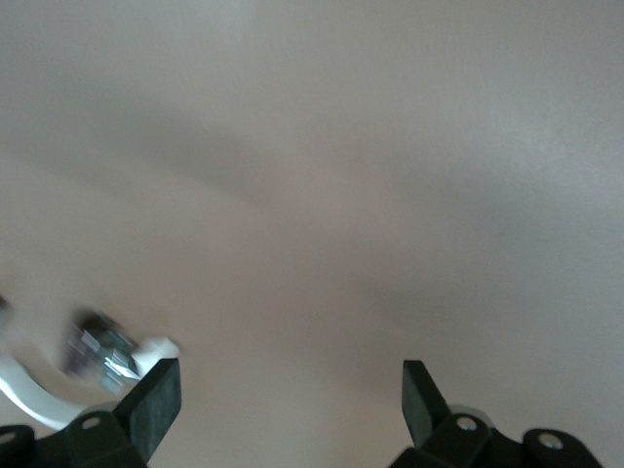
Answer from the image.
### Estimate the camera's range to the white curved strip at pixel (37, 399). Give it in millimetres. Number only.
393

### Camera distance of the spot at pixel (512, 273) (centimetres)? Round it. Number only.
32

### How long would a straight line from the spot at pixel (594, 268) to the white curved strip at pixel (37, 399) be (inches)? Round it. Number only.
22

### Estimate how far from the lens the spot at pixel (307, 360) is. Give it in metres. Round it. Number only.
0.37

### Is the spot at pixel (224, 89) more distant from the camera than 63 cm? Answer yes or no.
No

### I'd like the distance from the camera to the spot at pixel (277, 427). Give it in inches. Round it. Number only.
16

